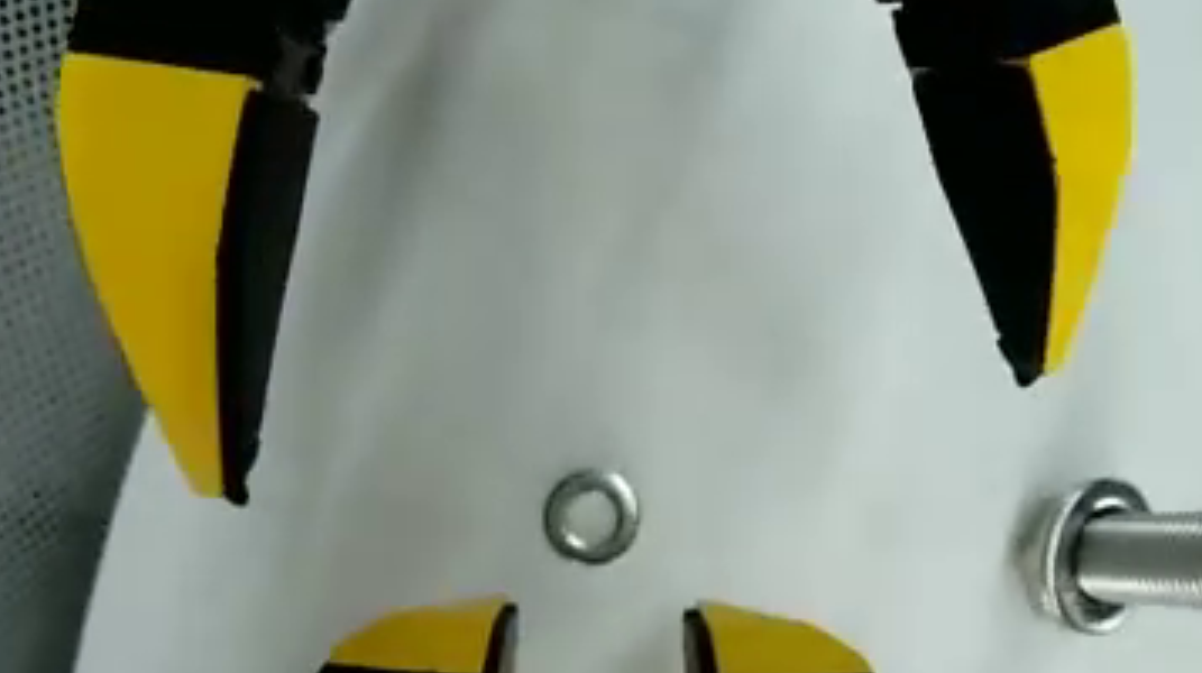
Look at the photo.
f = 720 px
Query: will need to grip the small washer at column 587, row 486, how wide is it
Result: 1.9 centimetres
